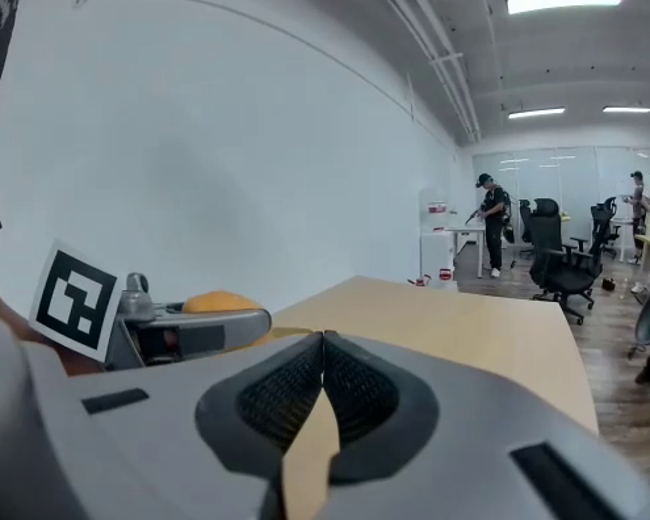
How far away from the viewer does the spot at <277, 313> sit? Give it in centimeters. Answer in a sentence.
Along the camera's viewing axis, the spot at <277, 313> is 79.0 centimeters out.
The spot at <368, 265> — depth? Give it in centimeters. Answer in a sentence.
The distance from the camera to the spot at <368, 265> is 125.4 centimeters.
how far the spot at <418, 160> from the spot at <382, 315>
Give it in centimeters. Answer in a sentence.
The 3D distance between the spot at <418, 160> and the spot at <382, 315> comes to 177.6 centimeters.
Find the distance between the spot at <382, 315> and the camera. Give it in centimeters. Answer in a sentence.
The estimated depth of the spot at <382, 315> from the camera is 70.5 centimeters.
